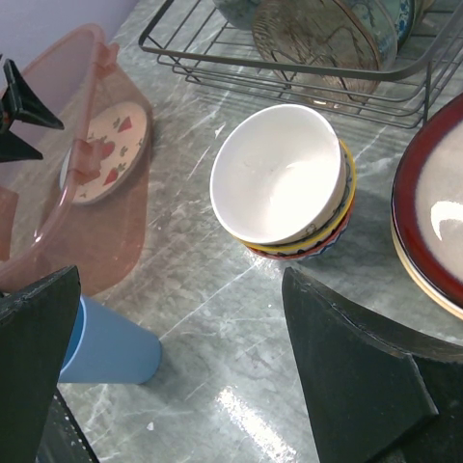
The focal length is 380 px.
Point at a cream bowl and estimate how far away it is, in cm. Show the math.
Location: (278, 174)
Endpoints: (210, 188), (344, 161)
Size in the image = sqrt((344 - 210)^2 + (188 - 161)^2) = 137 px
Actual size: about 11.6 cm
Depth = focal length * actual size / size in the image = 380 * 11.6 / 137 = 32.2 cm
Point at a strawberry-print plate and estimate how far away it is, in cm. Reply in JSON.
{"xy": [122, 125], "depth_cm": 63.4}
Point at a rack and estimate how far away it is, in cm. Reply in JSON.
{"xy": [190, 38], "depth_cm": 69.0}
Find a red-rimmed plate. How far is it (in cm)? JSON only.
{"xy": [443, 185], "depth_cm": 30.9}
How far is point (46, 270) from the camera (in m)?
0.44
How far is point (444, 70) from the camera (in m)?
0.38
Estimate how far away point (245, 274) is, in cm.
41.6
